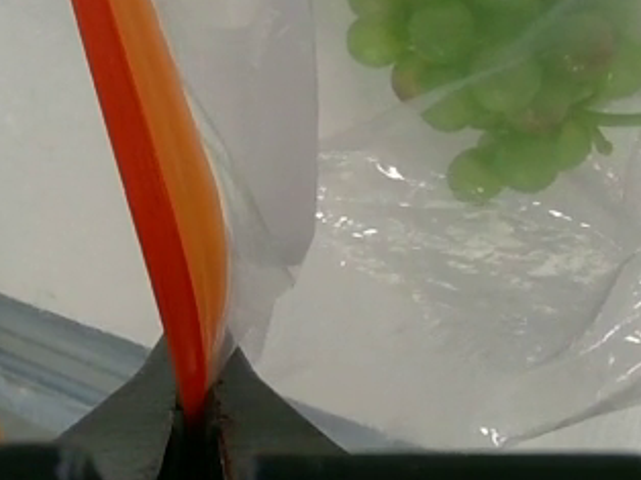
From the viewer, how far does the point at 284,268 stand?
373 mm

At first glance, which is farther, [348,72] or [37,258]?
[37,258]

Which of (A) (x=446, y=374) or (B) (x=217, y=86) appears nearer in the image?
(B) (x=217, y=86)

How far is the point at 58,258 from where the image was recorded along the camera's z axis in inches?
18.38

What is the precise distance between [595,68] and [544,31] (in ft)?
0.068

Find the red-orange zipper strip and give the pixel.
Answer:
[133,76]

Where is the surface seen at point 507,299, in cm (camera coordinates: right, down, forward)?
(7.6, 2.4, 34.1)

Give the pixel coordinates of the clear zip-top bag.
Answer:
(519, 199)

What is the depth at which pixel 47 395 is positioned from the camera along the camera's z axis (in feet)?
1.850

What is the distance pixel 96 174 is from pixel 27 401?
0.861 feet

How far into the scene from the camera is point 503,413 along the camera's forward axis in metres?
0.383

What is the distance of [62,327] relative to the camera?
504 millimetres

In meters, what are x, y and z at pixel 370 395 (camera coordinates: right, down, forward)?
(0.025, 0.079, 0.414)

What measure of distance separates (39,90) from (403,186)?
0.656 feet

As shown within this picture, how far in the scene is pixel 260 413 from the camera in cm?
9.1

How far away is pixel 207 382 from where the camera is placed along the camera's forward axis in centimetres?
10.1

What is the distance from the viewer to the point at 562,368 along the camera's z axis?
0.356 metres

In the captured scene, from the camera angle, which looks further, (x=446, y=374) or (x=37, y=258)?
(x=37, y=258)

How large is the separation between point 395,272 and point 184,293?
0.819 feet
